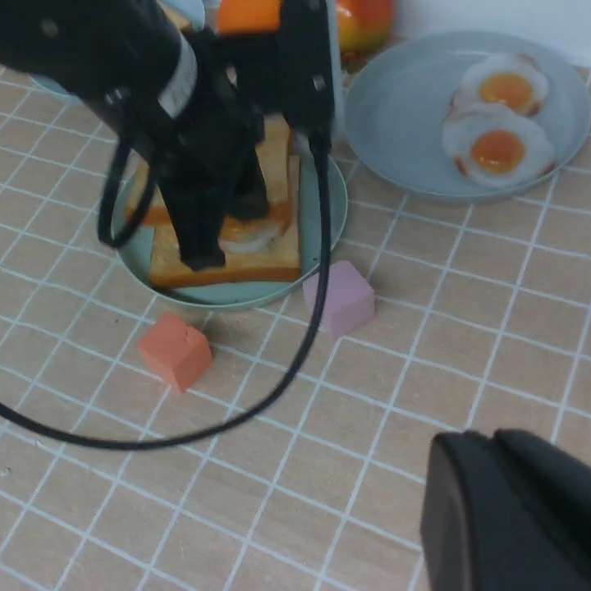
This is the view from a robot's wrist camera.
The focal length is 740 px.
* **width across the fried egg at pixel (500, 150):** 7 centimeters
